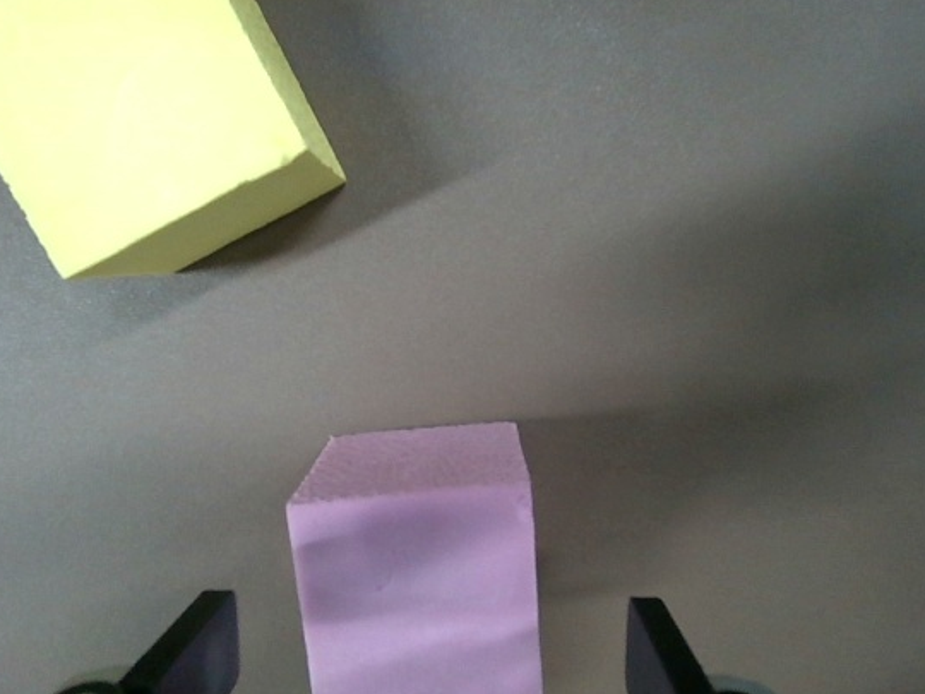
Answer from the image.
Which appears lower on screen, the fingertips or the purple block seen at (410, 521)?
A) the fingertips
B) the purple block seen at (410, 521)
A)
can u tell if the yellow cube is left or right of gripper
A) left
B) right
A)
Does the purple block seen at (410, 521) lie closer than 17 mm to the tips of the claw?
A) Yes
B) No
B)
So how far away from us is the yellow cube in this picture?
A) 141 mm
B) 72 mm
A)
